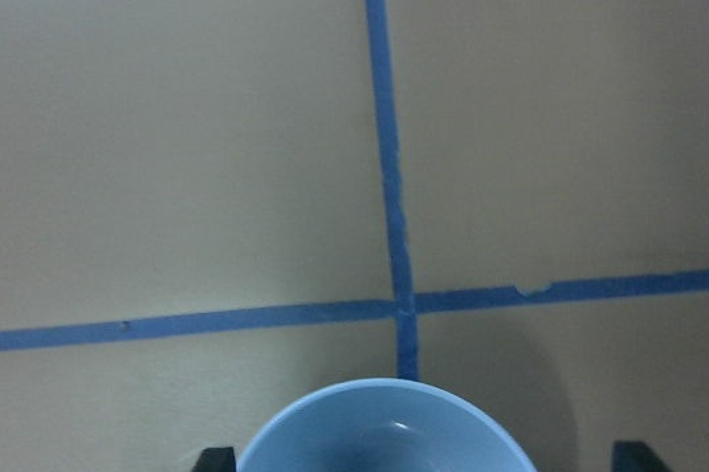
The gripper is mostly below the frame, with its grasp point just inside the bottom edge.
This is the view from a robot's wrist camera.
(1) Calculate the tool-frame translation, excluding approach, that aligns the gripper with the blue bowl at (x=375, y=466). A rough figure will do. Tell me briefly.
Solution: 1 cm to the left and 7 cm down.
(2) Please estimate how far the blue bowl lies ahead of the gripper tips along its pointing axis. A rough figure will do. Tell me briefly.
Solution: 13 cm or so.
